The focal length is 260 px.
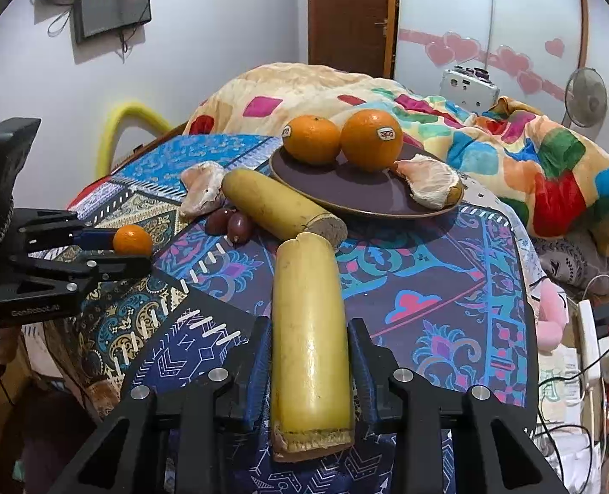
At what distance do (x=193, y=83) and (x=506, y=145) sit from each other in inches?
64.81

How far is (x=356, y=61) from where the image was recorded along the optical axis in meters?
2.115

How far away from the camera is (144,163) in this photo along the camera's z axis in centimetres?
33.5

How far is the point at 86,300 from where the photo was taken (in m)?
0.146

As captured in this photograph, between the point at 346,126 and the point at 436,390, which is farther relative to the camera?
the point at 346,126

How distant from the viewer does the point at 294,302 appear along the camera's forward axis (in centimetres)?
11.7

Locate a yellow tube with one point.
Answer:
(130, 109)

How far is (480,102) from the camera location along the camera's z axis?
3.787 ft

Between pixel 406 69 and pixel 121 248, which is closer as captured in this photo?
pixel 121 248

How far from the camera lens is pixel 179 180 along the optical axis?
0.279 meters

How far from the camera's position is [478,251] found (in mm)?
184

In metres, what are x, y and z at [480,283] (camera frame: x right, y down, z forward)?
(0.128, 0.025, 0.160)

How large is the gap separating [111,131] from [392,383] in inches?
56.03

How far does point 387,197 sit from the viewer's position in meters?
0.229

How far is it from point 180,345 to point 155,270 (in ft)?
0.234

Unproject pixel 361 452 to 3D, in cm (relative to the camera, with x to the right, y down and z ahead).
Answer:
(2.6, 9.2, 9.0)

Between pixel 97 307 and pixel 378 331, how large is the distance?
0.191 m

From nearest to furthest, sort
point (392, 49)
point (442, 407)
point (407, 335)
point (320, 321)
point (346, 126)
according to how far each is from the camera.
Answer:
point (442, 407)
point (320, 321)
point (407, 335)
point (346, 126)
point (392, 49)
